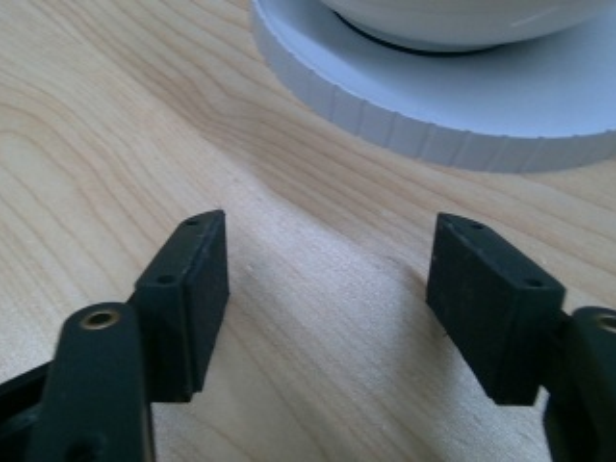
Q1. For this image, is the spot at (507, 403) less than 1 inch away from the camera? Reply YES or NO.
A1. NO.

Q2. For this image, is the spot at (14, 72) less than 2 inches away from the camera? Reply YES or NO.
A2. NO.

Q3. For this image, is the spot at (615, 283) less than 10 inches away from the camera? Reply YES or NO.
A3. YES.

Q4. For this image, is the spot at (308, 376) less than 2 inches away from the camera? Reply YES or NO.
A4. NO.

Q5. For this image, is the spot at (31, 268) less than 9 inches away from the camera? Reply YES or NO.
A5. YES.

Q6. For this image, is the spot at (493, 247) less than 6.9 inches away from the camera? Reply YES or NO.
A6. YES.

